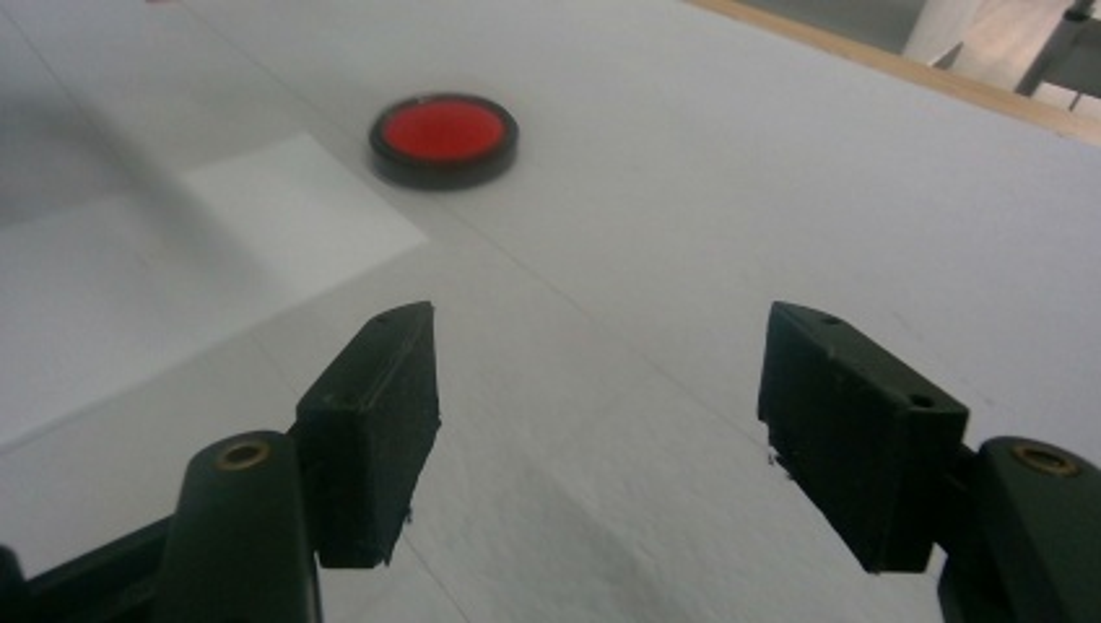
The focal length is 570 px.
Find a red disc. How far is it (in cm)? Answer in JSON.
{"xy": [442, 131], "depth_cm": 26.1}
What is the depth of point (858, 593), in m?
0.138
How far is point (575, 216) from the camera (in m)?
0.239
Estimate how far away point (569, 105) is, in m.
0.309
